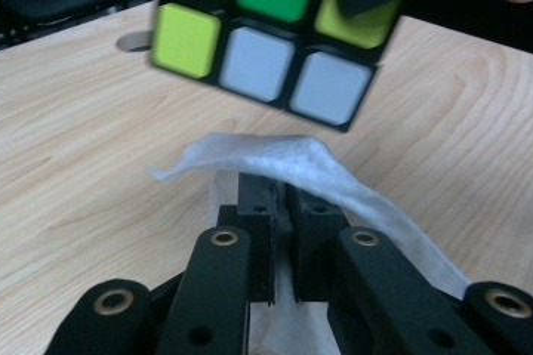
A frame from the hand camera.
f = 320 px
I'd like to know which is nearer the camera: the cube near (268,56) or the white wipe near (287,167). cube
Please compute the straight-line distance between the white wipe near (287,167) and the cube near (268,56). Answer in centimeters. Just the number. 3
